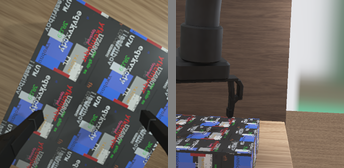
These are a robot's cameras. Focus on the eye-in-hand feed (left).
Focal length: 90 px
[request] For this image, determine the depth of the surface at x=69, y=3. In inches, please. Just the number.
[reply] 4.5
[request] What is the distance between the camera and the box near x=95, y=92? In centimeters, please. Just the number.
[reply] 12.3
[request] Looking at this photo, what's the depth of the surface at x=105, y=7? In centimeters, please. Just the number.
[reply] 17.3
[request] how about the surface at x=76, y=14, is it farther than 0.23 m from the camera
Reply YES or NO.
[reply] NO
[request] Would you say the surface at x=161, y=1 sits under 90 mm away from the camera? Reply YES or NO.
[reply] NO
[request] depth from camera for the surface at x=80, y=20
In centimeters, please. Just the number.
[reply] 11.5
